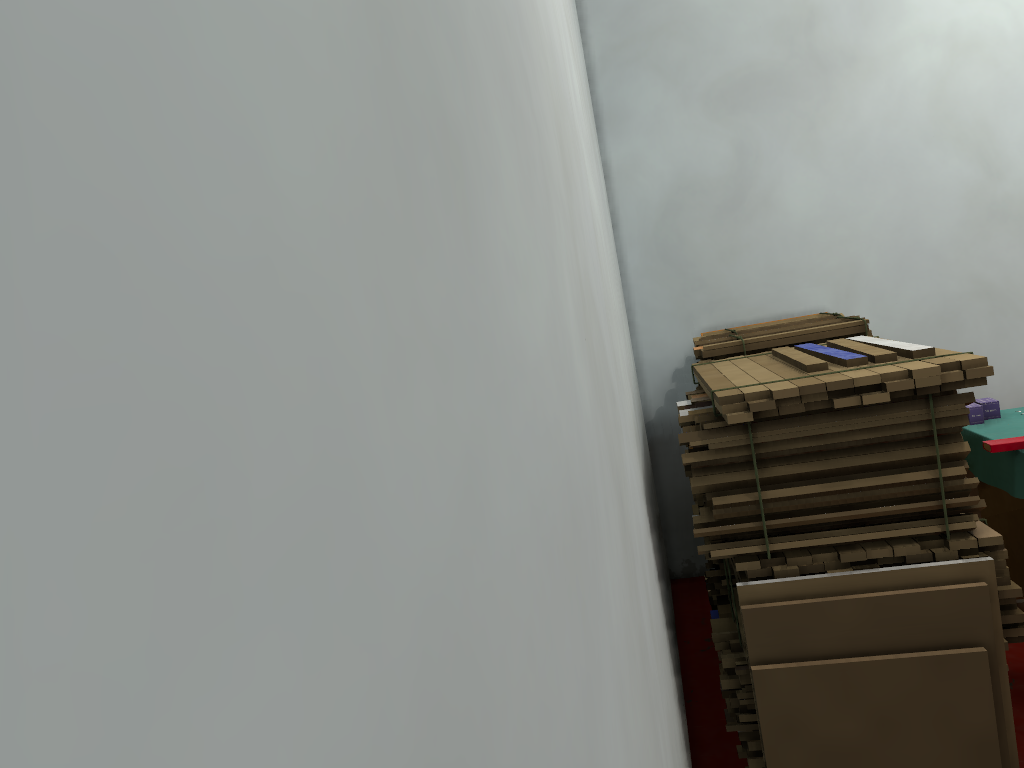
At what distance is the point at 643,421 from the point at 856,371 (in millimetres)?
1340

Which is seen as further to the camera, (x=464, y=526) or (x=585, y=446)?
(x=585, y=446)

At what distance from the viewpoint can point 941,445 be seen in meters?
1.472

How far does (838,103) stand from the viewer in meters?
2.718

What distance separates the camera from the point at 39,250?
6.8cm

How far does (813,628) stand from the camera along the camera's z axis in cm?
147.5

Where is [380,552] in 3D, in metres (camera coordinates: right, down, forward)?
(-0.024, 0.031, 0.135)

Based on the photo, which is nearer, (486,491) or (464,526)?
(464,526)

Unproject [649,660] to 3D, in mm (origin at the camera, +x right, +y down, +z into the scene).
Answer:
(162, 325, 854)

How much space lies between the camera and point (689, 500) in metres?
2.989

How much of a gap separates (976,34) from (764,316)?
1.228 m

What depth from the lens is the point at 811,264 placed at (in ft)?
9.191

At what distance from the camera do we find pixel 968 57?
262.8 centimetres

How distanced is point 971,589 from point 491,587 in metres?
1.543

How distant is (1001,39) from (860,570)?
7.306 feet

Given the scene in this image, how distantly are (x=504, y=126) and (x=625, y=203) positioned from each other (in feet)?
8.580

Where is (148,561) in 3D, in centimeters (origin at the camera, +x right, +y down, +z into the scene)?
(-3.8, 1.9, 7.6)

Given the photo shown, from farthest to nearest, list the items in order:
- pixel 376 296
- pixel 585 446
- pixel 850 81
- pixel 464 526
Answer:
pixel 850 81, pixel 585 446, pixel 464 526, pixel 376 296

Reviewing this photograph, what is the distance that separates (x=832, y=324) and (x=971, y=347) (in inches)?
36.95

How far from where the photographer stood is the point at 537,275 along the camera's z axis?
0.418 meters

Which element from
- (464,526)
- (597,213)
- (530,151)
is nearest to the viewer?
(464,526)

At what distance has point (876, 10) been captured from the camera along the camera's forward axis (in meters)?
2.660

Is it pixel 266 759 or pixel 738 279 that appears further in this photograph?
pixel 738 279
